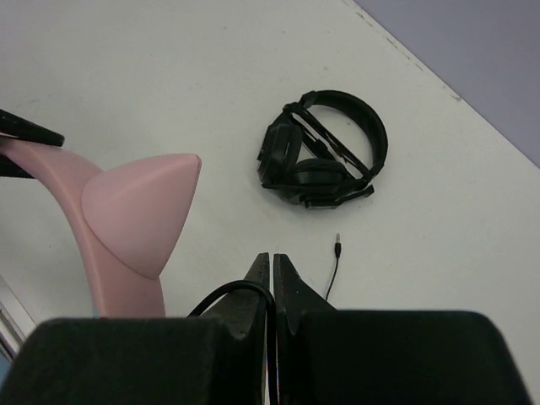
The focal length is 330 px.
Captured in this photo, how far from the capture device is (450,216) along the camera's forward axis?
49.5 centimetres

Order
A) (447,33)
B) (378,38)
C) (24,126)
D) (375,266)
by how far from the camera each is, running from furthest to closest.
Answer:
(378,38), (447,33), (375,266), (24,126)

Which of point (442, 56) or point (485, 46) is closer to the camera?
point (485, 46)

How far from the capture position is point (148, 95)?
1.588 ft

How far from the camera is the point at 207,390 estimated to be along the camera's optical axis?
3.0 centimetres

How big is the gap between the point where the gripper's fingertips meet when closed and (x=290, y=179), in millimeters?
263

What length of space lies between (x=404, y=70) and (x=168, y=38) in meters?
0.401

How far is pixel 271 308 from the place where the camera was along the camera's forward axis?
0.084 metres

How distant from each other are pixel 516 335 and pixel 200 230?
452mm

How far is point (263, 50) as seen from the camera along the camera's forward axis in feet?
1.786

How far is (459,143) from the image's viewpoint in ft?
1.779

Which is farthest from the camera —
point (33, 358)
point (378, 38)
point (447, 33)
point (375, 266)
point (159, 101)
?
point (378, 38)

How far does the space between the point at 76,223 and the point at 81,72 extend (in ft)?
1.513

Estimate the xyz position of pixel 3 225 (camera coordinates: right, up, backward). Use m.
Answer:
(-0.328, -0.025, -0.397)

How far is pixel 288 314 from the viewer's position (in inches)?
3.05

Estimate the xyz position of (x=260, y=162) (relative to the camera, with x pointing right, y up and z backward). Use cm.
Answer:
(-1.8, 5.5, -43.5)

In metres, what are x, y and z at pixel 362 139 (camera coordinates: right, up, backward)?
(0.137, 0.101, -0.514)

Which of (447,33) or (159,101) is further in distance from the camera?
(447,33)

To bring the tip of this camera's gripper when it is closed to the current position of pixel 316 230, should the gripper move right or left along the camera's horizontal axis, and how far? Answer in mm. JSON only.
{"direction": "right", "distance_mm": 60}

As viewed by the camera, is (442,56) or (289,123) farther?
(442,56)

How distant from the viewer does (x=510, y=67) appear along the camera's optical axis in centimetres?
49.5

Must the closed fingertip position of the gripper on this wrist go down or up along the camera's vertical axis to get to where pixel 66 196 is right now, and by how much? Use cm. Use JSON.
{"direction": "up", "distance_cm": 2.7}

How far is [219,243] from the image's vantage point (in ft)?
1.410

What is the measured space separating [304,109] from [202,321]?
453 millimetres

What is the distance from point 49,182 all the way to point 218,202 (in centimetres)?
31.9

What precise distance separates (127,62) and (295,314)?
0.535 meters

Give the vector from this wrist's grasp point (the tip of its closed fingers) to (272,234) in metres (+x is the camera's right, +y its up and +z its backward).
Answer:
(-0.001, -0.016, -0.295)
